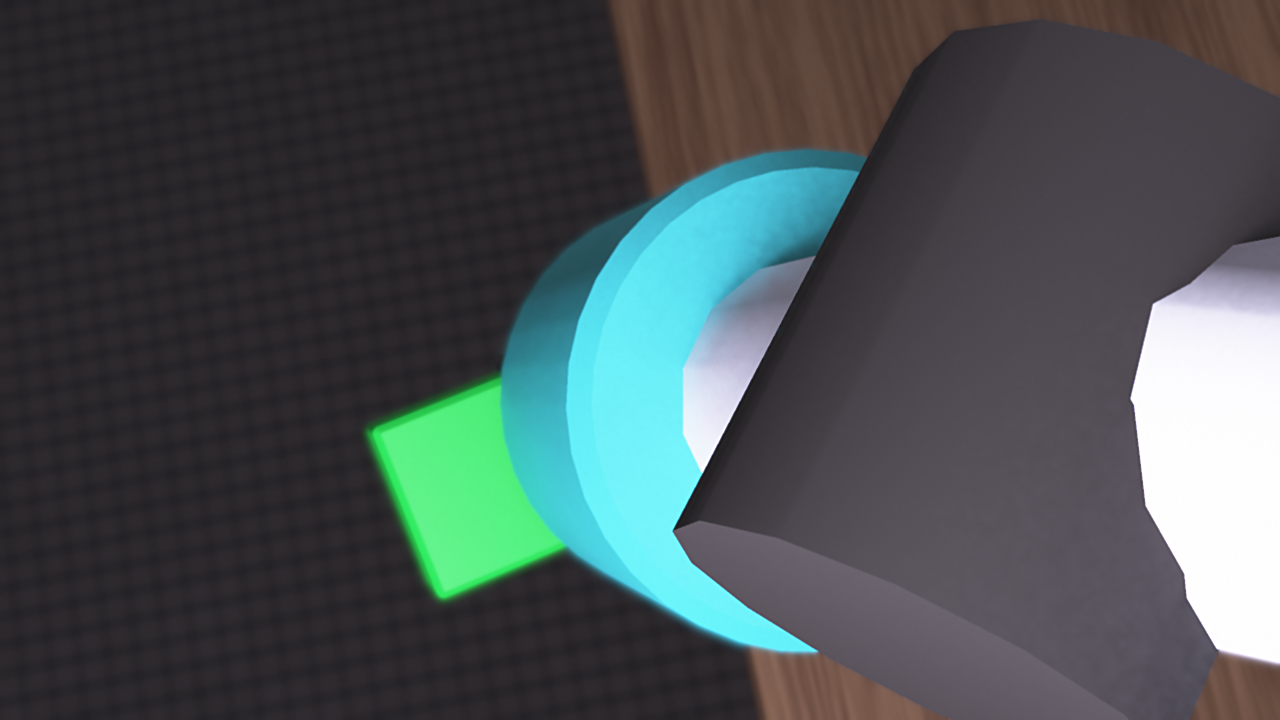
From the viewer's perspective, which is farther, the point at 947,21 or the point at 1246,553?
the point at 947,21

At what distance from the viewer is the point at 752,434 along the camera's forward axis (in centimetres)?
16.8

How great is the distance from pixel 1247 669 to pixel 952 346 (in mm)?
506

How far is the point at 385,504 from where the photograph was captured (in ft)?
4.509

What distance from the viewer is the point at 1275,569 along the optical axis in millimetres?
151

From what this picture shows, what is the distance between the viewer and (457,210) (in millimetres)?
1444

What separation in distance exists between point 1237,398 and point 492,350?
127.0 centimetres

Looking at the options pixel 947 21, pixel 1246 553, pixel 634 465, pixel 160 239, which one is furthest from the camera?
pixel 160 239

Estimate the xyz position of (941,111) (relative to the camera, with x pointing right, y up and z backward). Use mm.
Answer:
(30, 25, -175)

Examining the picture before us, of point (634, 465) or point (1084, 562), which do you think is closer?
point (1084, 562)

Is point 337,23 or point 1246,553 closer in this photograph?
point 1246,553

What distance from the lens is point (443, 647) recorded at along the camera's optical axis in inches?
52.86

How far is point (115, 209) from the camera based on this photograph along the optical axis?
144.5 centimetres

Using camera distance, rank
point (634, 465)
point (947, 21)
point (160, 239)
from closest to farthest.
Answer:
1. point (634, 465)
2. point (947, 21)
3. point (160, 239)

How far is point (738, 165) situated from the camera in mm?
251

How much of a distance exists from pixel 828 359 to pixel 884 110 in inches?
20.76

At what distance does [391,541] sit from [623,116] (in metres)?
0.398

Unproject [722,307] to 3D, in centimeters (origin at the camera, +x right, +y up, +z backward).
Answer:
(1.1, 0.7, -24.1)

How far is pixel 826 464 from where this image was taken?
0.159 meters

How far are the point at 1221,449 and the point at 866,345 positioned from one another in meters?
0.032

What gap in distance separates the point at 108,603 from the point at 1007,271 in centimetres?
128.5

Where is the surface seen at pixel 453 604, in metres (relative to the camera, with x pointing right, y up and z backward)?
(-0.142, -0.186, -1.352)

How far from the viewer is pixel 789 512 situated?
0.158 m
